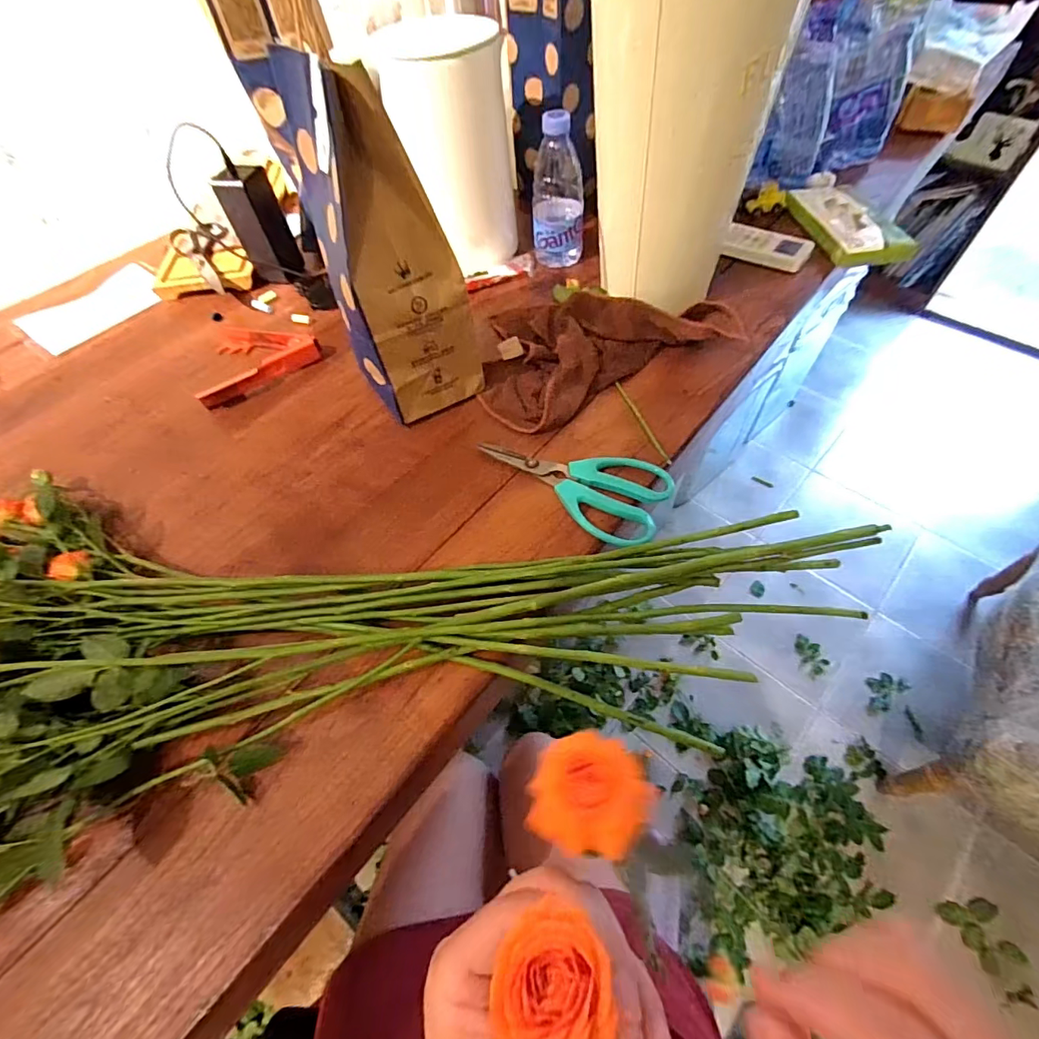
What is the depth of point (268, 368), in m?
0.57
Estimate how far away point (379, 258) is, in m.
0.38
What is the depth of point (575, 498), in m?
0.43
